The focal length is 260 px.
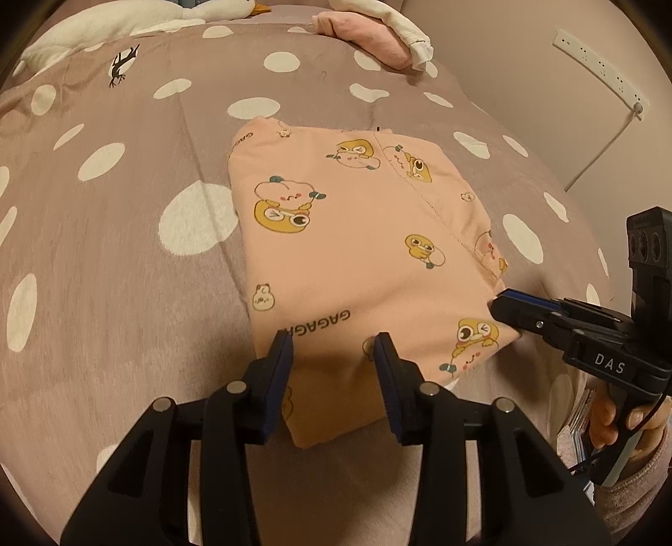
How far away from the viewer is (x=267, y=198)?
0.150 m

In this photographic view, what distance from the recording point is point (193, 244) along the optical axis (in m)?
0.144

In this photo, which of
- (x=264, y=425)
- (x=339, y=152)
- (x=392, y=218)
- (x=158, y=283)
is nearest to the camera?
(x=264, y=425)

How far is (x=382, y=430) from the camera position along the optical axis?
11.3cm

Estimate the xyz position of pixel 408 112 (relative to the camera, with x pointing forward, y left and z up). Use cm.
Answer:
(32.6, -10.8, 24.6)

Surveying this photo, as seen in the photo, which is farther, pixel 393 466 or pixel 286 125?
pixel 286 125

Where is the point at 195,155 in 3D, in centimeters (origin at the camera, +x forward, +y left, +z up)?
(19.0, 12.8, 10.8)

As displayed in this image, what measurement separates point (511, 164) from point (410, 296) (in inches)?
15.41

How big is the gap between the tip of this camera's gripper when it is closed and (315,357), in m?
0.019

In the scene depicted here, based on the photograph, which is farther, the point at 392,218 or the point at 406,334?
the point at 392,218

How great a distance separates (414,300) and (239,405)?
0.101 meters

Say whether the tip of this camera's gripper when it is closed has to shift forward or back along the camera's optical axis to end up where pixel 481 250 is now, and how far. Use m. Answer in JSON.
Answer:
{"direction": "forward", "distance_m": 0.042}

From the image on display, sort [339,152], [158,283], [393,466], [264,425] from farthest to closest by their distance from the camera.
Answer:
[339,152]
[158,283]
[393,466]
[264,425]

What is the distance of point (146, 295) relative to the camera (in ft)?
0.396

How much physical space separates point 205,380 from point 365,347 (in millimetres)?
81

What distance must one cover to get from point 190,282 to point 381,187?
0.461ft

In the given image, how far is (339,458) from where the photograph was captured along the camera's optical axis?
0.102 m

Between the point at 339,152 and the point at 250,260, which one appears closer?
the point at 250,260

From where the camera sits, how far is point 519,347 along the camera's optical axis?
0.517 ft

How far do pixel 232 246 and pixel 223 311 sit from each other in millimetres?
43

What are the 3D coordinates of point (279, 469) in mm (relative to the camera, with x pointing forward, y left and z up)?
(94, 27, -92)

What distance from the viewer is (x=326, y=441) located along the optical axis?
10.6 cm

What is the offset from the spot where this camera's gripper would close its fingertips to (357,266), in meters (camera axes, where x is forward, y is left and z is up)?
(0.005, -0.011, 0.039)

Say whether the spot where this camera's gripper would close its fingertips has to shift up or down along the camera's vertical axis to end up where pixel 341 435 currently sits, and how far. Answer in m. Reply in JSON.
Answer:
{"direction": "down", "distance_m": 0.044}

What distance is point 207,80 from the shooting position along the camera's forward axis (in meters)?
0.285

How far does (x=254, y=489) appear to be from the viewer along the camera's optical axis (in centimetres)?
8.5

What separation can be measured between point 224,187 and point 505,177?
1.208 feet
